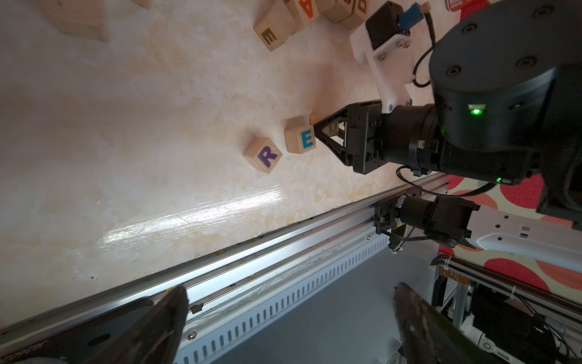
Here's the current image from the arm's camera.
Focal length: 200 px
from the fingertips, is the light-wood letter block @ (300, 137) under 7.9 centimeters away
(a) No (b) Yes
Answer: a
